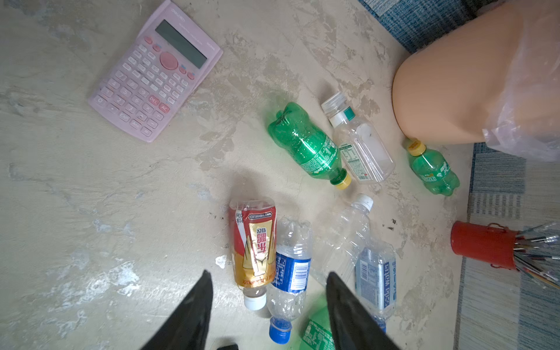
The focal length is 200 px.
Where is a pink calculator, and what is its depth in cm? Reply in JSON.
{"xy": [172, 56], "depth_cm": 24.0}
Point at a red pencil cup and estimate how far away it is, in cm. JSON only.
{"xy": [485, 243], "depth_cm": 49.7}
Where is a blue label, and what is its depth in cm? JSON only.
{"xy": [292, 269], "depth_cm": 26.1}
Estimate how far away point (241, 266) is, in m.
0.237
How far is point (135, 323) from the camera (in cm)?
22.9
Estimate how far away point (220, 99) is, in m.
0.282
